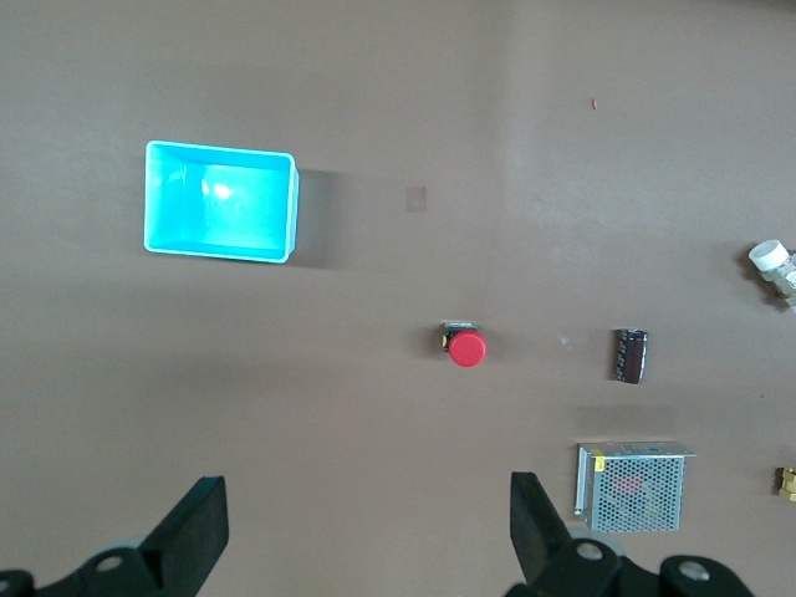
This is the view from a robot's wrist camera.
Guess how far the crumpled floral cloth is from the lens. The camera can't see the crumpled floral cloth from here.
